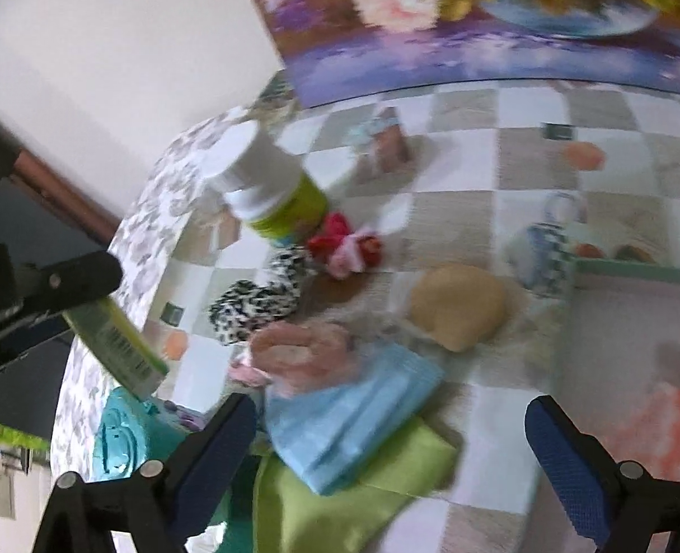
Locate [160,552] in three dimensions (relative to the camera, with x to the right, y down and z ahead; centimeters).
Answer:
(-3.6, 4.9, 4.2)

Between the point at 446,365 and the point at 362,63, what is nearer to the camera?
the point at 446,365

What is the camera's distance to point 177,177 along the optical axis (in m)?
0.489

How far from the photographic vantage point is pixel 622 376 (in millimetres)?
125

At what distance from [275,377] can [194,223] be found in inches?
9.61

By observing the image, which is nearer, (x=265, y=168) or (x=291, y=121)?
(x=265, y=168)

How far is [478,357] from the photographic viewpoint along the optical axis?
0.173 m

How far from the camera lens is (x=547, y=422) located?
8.2 centimetres

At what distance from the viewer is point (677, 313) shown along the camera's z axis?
0.118m

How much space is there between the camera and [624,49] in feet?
0.569

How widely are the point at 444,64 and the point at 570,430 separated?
327 mm

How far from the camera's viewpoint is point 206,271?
1.048 ft

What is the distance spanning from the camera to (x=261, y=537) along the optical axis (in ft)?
0.449

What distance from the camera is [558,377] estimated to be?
0.142 m

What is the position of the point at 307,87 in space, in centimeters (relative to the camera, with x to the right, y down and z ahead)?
(-4.4, -22.1, 36.0)

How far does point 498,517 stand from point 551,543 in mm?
33

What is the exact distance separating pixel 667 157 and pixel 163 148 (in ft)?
2.882

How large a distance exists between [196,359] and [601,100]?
1.374ft

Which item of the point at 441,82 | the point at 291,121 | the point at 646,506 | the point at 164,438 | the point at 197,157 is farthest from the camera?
the point at 197,157

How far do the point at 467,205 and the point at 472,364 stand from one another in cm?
10.9

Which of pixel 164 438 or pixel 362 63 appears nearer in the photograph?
pixel 164 438

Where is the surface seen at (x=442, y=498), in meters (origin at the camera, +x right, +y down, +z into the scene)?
(0.050, 0.116, 0.147)

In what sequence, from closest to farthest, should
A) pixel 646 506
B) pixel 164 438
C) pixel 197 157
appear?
pixel 646 506 < pixel 164 438 < pixel 197 157
